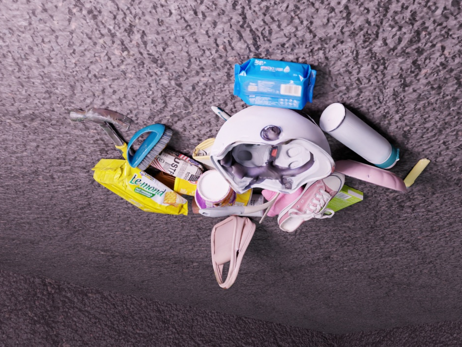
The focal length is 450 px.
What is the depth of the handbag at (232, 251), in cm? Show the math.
Edges: (246, 217), (219, 286)
Physical size across the view ≈ 25.0 cm
Apparent size = √((246 - 219)² + (286 - 217)²) = 74 px
Distance from the camera = focal length × physical size / apparent size = 450 × 25.0 / 74 = 152.0 cm
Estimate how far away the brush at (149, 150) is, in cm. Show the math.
Edges: (163, 124), (129, 164)
Physical size across the view ≈ 12.6 cm
Apparent size = √((163 - 129)² + (164 - 124)²) = 52 px
Distance from the camera = focal length × physical size / apparent size = 450 × 12.6 / 52 = 109.0 cm
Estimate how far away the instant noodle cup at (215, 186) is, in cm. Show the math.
Edges: (194, 195), (236, 194)
Physical size across the view ≈ 10.8 cm
Apparent size = √((236 - 194)² + (195 - 194)²) = 42 px
Distance from the camera = focal length × physical size / apparent size = 450 × 10.8 / 42 = 115.7 cm
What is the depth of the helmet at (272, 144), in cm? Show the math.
Edges: (210, 151), (331, 152)
Physical size across the view ≈ 25.8 cm
Apparent size = √((331 - 210)² + (152 - 151)²) = 121 px
Distance from the camera = focal length × physical size / apparent size = 450 × 25.8 / 121 = 96.0 cm
